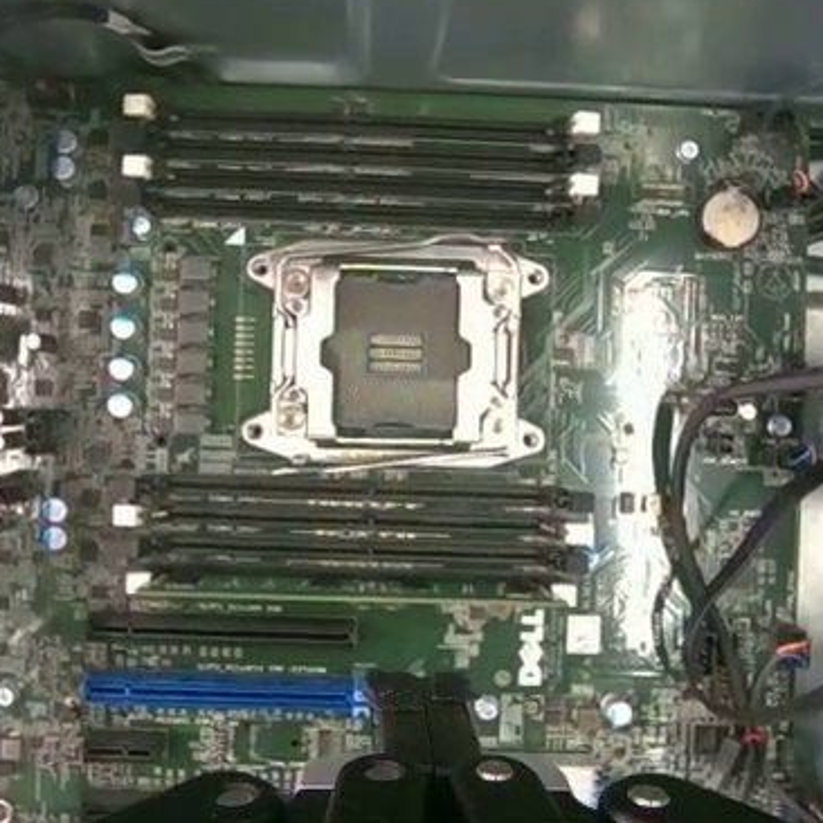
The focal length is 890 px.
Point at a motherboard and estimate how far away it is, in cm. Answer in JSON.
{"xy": [282, 378], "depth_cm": 30.8}
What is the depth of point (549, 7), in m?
0.247
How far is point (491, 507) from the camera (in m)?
0.309
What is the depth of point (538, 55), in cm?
28.2
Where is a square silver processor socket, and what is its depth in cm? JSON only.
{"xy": [396, 333], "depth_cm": 31.0}
